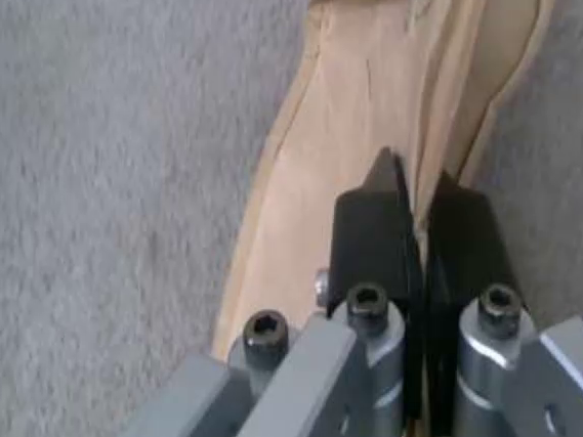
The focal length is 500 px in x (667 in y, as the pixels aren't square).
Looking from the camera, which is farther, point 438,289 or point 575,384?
point 438,289

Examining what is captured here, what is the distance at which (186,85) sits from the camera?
0.232 metres

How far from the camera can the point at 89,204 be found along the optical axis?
9.40 inches

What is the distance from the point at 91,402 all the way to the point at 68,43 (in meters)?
0.132

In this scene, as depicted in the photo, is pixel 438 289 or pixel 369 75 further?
pixel 369 75

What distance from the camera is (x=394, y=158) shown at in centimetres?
13.4

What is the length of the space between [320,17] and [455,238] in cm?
10.2

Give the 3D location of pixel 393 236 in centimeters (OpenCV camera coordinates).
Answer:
(2.3, 0.3, 10.9)

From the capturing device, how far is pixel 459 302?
3.71 inches

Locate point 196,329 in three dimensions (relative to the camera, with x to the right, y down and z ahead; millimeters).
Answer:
(-38, 33, 211)

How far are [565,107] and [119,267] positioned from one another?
18.8 cm

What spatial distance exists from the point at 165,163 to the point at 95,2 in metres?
0.082

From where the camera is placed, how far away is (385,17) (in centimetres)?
15.5

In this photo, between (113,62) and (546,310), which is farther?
(113,62)

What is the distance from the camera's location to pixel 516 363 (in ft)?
0.277

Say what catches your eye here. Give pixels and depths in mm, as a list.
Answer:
- tan paper [401, 79]: 144 mm

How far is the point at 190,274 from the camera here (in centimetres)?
21.6

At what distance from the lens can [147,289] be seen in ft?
0.728
